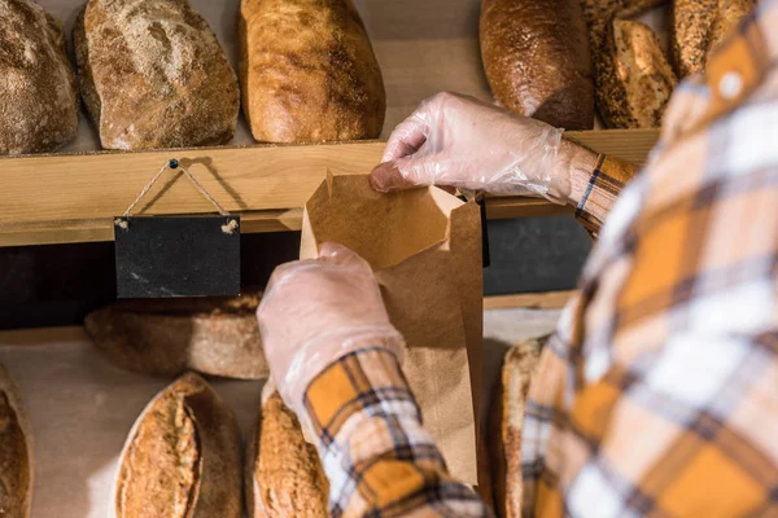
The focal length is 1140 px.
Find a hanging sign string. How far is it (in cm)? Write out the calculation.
Pixel: (192, 180)
Opposite edges: (140, 192), (236, 222)
Size in the image = √((236 - 140)² + (222 - 192)²) = 101 px
Physical size ≈ 9.3 cm
Depth = focal length × physical size / size in the image = 1140 × 9.3 / 101 = 105.0 cm
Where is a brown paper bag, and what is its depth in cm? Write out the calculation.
Pixel: (418, 294)
Opposite edges: (366, 178), (475, 483)
Size in the image = √((475 - 366)² + (483 - 178)²) = 324 px
Physical size ≈ 29.9 cm
Depth = focal length × physical size / size in the image = 1140 × 29.9 / 324 = 105.2 cm
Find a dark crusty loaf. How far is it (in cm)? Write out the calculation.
Pixel: (182, 336)
Opposite edges: (87, 330), (261, 342)
Size in the image = √((261 - 87)² + (342 - 330)²) = 174 px
Physical size ≈ 19.8 cm
Depth = focal length × physical size / size in the image = 1140 × 19.8 / 174 = 129.7 cm
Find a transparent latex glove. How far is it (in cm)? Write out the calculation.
Pixel: (475, 150)
Opposite edges: (387, 145), (563, 161)
Size in the image = √((563 - 387)² + (161 - 145)²) = 177 px
Physical size ≈ 16.9 cm
Depth = focal length × physical size / size in the image = 1140 × 16.9 / 177 = 108.8 cm
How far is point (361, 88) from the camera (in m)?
1.19
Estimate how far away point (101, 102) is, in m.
1.16
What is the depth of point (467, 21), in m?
1.34
